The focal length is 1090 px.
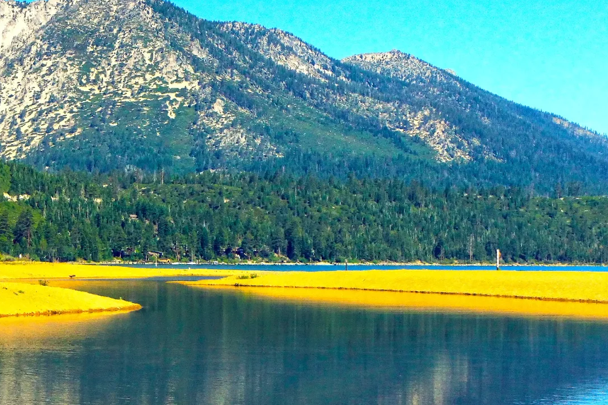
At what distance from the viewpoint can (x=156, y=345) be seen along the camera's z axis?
64.5 meters

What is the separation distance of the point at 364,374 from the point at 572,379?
9.44 m

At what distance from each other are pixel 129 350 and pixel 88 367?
958 cm

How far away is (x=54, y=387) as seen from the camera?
43.1 metres

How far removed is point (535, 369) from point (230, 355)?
52.5ft

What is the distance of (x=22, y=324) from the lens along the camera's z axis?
76.3 meters

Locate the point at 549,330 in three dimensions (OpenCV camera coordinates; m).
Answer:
(17.67, 9.45, 81.75)

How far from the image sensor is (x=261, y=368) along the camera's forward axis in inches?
2131

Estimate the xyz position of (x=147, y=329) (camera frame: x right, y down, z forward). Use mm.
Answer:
(-11157, 9079, 76676)

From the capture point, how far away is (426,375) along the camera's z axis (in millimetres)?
52392

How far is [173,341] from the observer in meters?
67.4

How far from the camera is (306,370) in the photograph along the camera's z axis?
53309 mm

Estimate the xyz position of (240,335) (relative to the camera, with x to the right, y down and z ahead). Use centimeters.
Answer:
(-427, 906, 7327)

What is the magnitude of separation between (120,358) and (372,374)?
1327cm

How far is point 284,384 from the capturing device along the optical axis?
47.8m

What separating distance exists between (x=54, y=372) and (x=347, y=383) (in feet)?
43.5

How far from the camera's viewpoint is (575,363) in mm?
59655
